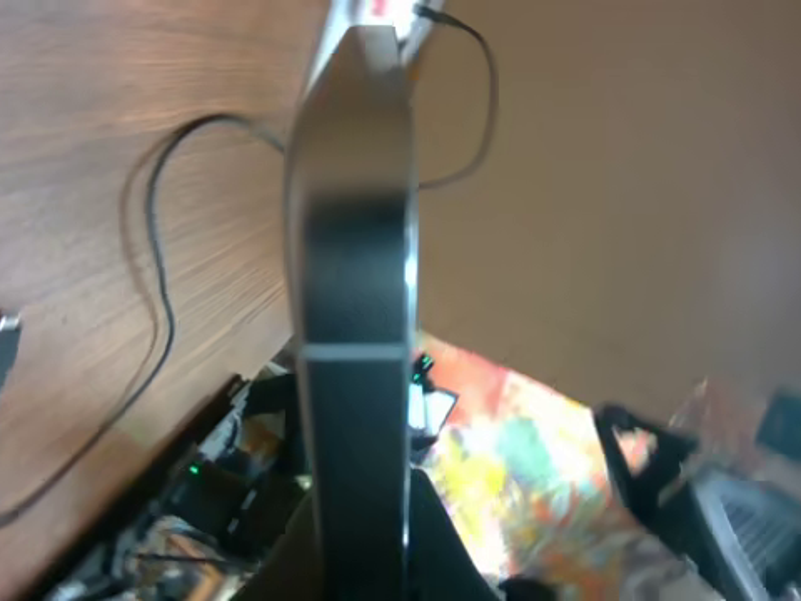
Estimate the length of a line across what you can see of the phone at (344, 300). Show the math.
Physical size ≈ 1.1 cm
Endpoints: (294, 300), (416, 300)
Size in the image = 416 - 294 = 122 px
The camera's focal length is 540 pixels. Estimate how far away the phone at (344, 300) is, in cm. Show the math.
Depth = focal length × physical size / size in the image = 540 × 1.1 / 122 = 4.9 cm
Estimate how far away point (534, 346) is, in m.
0.956
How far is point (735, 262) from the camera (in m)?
0.806
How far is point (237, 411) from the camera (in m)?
0.651
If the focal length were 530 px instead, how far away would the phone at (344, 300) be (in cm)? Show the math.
Depth = focal length × physical size / size in the image = 530 × 1.1 / 122 = 4.8 cm
